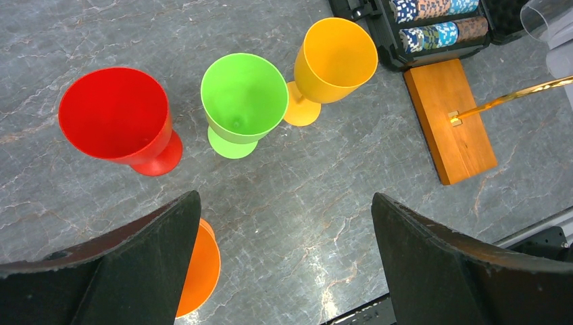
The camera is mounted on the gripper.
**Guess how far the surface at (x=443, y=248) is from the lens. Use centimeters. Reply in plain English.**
The range from the camera to the surface at (x=443, y=248) is 8.1 centimetres.

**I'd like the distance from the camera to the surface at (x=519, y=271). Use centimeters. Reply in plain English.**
The surface at (x=519, y=271) appears at a camera distance of 5.5 centimetres.

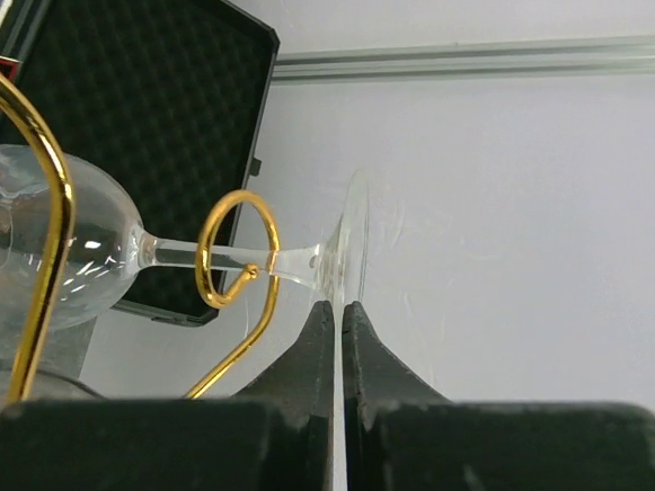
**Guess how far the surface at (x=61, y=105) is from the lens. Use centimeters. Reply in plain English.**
The range from the camera to the surface at (x=61, y=105) is 41.5 centimetres.

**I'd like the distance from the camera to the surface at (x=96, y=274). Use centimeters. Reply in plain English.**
The surface at (x=96, y=274) appears at a camera distance of 17.4 centimetres.

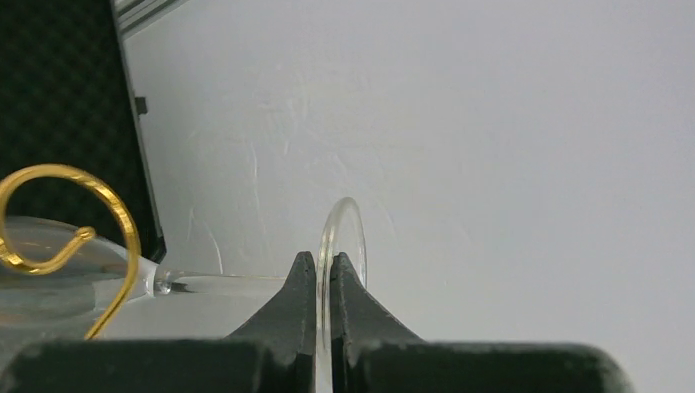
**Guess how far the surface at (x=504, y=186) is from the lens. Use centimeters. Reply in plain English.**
The range from the camera to the surface at (x=504, y=186) is 41.2 centimetres.

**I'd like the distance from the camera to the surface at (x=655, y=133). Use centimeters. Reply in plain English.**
The surface at (x=655, y=133) appears at a camera distance of 37.7 centimetres.

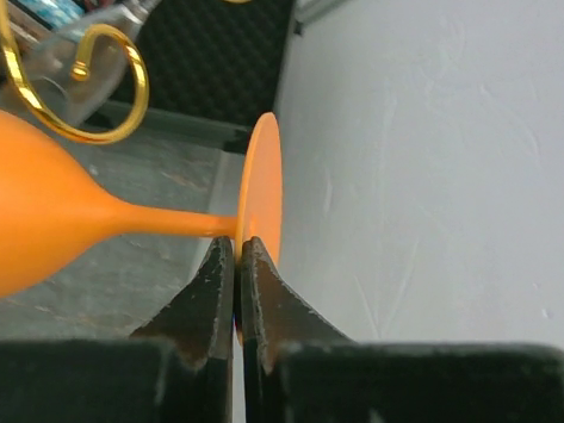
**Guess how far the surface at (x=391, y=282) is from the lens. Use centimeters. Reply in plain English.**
The range from the camera to the surface at (x=391, y=282) is 45.8 centimetres.

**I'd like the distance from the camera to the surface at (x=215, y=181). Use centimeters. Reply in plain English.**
The surface at (x=215, y=181) appears at a camera distance of 67.9 centimetres.

